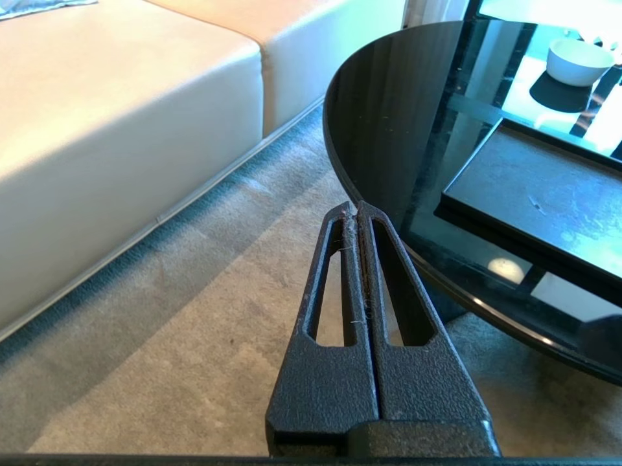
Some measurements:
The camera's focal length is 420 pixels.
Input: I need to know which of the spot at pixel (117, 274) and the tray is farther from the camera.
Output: spot at pixel (117, 274)
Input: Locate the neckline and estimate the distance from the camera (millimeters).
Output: No neckline in view.
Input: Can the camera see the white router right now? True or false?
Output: False.
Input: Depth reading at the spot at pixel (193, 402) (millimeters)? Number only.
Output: 799
